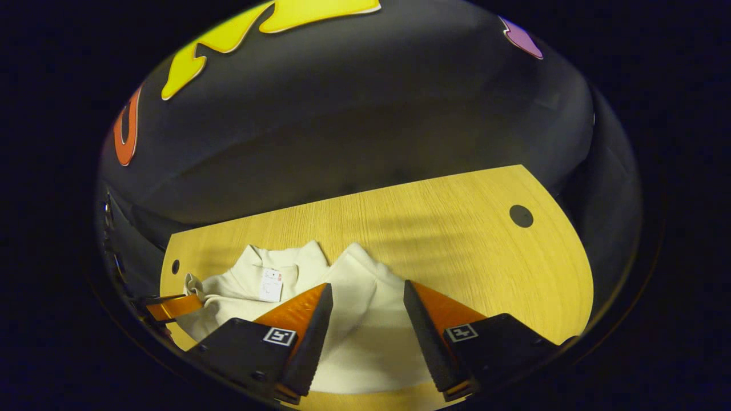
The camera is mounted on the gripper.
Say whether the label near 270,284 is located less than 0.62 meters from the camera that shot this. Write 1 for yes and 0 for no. 1
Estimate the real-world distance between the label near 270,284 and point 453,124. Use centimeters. 43.9 centimeters
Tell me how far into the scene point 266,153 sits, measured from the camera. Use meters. 0.272 meters
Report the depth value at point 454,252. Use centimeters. 25.2 centimeters
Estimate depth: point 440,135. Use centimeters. 28.2 centimeters
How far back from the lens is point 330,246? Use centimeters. 29.6 centimeters
